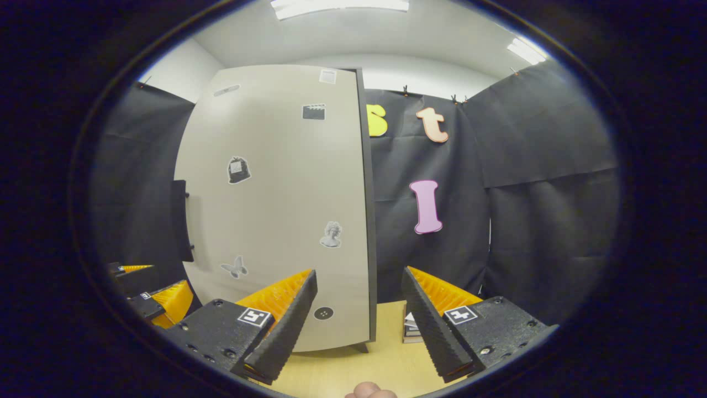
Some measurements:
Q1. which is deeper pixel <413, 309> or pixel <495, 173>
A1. Pixel <495, 173>.

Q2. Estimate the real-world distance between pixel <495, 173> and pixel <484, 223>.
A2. 31 centimeters.

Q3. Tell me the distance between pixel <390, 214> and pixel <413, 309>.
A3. 70 centimeters.

